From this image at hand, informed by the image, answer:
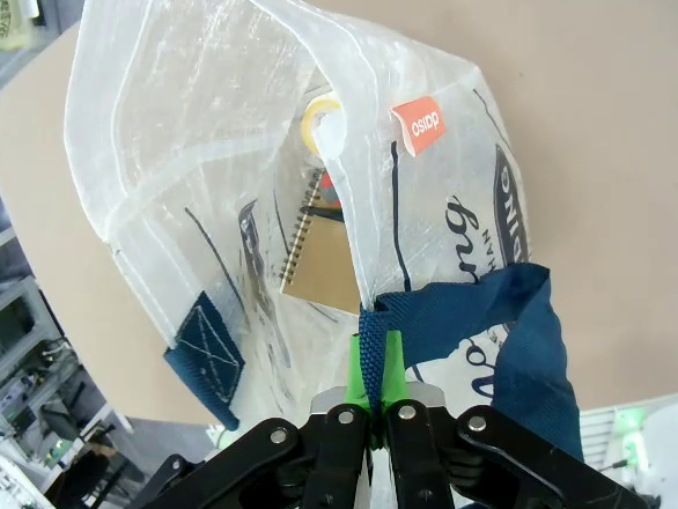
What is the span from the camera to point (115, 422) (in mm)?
2254

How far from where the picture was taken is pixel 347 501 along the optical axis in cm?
8.0

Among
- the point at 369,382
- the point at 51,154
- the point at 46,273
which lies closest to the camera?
the point at 369,382

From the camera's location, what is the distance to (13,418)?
165.2cm

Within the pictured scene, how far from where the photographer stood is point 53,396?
79.88 inches

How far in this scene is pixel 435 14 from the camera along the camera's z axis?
309 mm

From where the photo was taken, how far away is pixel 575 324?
398 millimetres

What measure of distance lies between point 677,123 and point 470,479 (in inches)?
15.14

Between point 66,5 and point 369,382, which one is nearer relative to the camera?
point 369,382

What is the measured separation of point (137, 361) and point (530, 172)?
59.2 centimetres

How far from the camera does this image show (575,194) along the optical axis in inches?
13.54

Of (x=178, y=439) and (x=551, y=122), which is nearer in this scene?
(x=551, y=122)

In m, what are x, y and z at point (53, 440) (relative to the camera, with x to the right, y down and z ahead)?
(-1.824, 1.178, 2.063)

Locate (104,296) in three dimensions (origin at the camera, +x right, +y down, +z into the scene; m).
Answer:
(-0.340, 0.060, 0.544)

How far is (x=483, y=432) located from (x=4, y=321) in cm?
245.2

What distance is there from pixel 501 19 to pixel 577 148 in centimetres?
13.2

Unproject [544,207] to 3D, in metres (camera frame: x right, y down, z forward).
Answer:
(0.190, -0.044, 0.357)

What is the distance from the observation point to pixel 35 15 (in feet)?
3.858

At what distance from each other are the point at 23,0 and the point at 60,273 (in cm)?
142.9

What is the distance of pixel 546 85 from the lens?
31.1cm

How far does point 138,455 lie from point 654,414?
2.837m

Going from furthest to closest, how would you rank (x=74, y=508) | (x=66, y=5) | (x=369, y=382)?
(x=74, y=508)
(x=66, y=5)
(x=369, y=382)

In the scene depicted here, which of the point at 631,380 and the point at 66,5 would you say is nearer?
the point at 631,380
